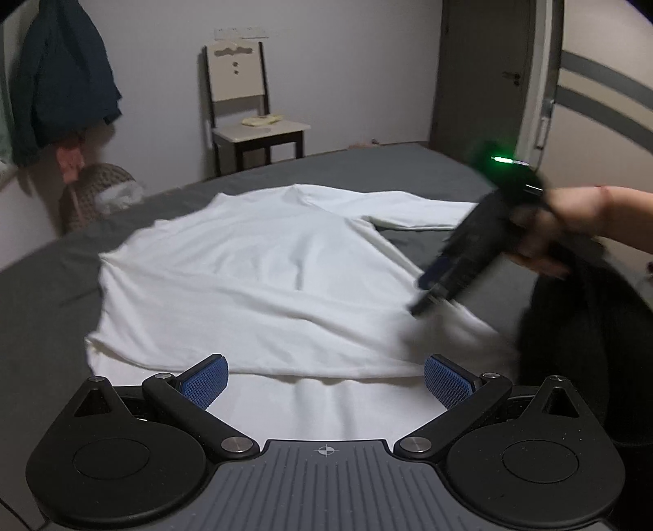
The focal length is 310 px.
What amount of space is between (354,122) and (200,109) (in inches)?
44.15

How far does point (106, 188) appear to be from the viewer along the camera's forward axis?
50.26 inches

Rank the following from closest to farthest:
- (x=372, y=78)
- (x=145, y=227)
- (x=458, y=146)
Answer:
(x=145, y=227)
(x=372, y=78)
(x=458, y=146)

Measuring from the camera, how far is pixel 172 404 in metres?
0.076

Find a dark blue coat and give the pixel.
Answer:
[61,82]

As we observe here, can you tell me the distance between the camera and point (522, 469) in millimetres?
45

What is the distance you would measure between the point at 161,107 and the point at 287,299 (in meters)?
1.559

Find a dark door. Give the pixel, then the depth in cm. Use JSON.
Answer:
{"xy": [481, 74], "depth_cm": 186.9}

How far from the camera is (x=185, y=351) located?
317 mm

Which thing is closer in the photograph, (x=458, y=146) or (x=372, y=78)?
(x=372, y=78)

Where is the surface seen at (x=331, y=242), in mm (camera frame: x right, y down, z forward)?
(14, -65, 484)

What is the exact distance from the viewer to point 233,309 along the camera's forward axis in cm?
36.9

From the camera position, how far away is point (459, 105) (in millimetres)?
2205

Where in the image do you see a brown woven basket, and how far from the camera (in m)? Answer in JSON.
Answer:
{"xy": [93, 192], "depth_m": 1.213}

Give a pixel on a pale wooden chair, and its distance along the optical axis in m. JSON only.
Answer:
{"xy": [236, 81], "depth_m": 1.382}

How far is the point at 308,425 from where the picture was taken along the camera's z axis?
26.8cm

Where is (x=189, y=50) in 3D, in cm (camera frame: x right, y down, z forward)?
(-71.1, -124.2, 116.8)

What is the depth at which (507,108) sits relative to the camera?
1.836 meters

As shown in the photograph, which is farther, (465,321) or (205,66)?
(205,66)

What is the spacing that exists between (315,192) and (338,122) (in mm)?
1656

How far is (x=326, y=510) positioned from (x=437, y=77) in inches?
121.10
